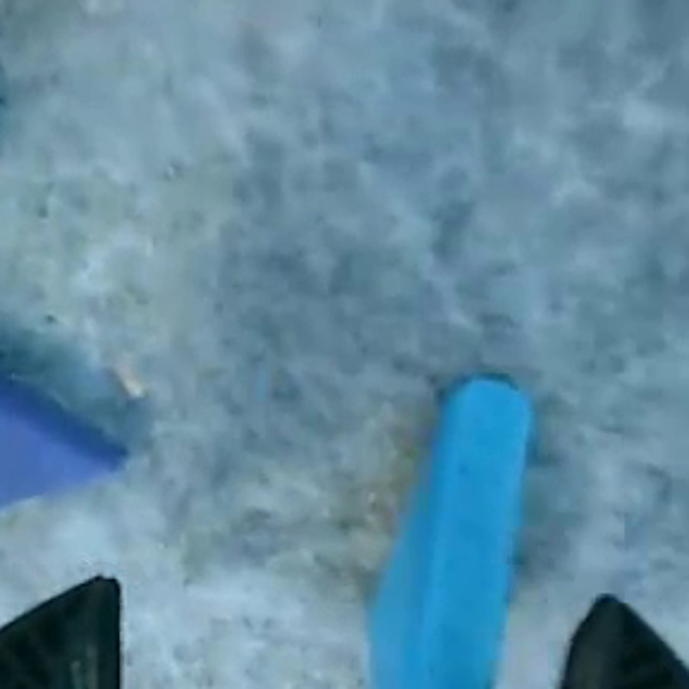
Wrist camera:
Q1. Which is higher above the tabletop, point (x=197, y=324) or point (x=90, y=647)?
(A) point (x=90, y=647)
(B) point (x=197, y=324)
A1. A

